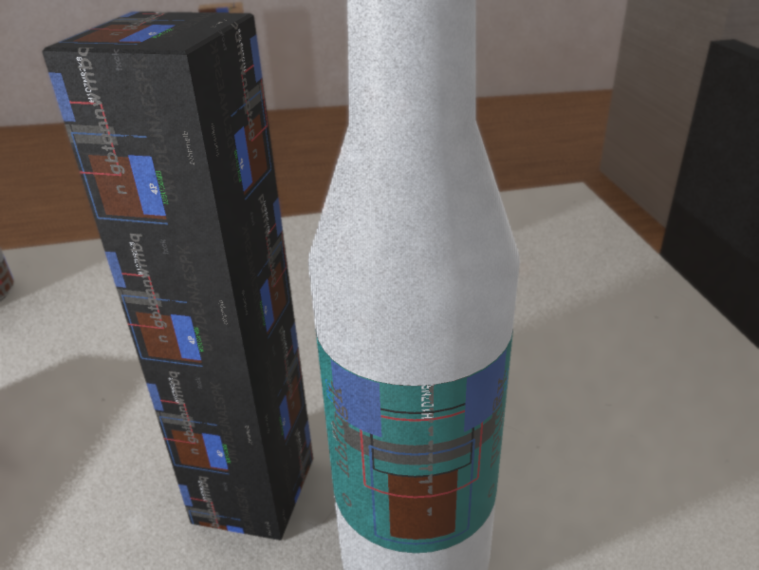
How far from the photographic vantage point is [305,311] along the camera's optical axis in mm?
400

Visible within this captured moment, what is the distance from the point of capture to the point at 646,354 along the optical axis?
35.6cm

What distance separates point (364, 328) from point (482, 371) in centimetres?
3.7

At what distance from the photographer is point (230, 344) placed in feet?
0.69

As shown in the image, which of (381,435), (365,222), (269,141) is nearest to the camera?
(365,222)

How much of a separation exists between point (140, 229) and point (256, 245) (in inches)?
1.44

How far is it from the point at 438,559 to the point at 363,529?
0.03 m

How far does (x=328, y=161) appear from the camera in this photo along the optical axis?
2167 mm

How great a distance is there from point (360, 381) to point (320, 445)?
0.14 metres

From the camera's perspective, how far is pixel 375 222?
0.16m

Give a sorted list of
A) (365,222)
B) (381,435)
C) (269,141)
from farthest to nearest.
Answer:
1. (269,141)
2. (381,435)
3. (365,222)

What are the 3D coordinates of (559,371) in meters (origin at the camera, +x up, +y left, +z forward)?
(-0.046, -0.096, 0.347)

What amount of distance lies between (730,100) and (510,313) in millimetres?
408

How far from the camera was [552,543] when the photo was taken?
0.26 metres

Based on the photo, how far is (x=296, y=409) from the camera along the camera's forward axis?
271 millimetres

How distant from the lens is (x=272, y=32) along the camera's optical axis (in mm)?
2448

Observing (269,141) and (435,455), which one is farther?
(269,141)

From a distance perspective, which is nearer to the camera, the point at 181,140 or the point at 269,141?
the point at 181,140

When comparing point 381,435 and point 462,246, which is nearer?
point 462,246

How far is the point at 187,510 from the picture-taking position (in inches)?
10.65

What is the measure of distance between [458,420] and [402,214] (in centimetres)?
6.5

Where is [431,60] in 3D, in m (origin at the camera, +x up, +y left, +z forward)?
(0.049, -0.011, 0.142)

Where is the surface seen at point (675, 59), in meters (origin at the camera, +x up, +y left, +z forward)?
(0.545, -0.717, 1.580)
